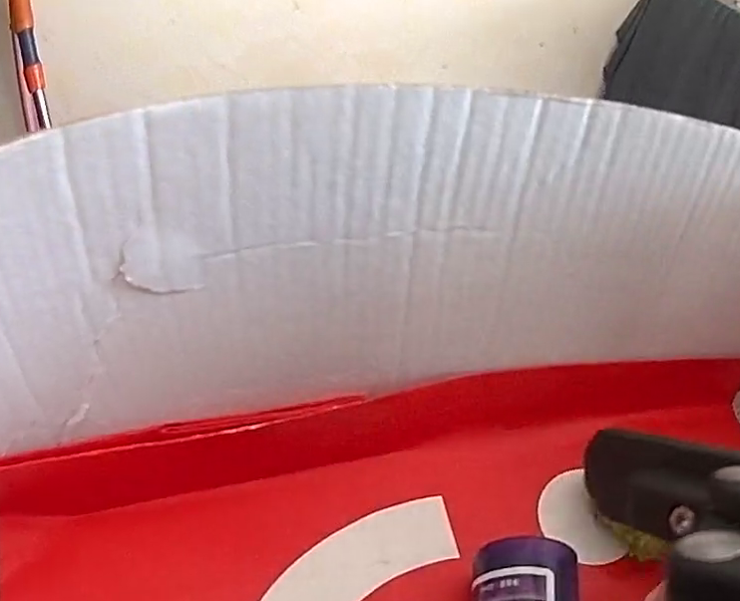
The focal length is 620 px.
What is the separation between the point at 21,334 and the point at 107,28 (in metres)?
1.083

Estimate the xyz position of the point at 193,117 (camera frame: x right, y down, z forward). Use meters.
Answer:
(-0.034, -0.036, 0.109)

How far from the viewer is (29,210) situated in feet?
0.353

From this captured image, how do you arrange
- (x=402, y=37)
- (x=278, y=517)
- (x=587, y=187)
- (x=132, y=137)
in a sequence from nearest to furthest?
(x=132, y=137), (x=587, y=187), (x=278, y=517), (x=402, y=37)

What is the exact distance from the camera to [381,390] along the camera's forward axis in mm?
162

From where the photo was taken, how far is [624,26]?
1135 millimetres

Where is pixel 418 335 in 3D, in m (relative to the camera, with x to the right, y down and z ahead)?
(0.012, 0.009, 0.153)

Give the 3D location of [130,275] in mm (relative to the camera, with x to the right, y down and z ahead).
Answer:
(-51, -8, 124)

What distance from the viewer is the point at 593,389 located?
178 mm

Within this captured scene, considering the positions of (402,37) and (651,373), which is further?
(402,37)

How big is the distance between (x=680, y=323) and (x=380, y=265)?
0.309 ft

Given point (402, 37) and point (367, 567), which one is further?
point (402, 37)

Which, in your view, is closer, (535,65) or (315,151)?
(315,151)

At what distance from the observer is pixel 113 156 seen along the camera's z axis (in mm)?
108

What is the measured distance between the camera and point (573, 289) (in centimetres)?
15.3

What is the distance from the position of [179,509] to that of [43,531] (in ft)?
0.142

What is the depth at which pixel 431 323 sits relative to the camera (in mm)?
152

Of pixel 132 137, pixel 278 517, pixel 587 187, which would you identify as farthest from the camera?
pixel 278 517

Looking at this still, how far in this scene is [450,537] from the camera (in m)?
0.158

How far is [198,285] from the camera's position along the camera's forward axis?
0.428ft

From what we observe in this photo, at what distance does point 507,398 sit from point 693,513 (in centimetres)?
9.5

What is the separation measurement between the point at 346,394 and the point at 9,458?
9.4cm

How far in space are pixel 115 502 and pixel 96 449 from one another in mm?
21
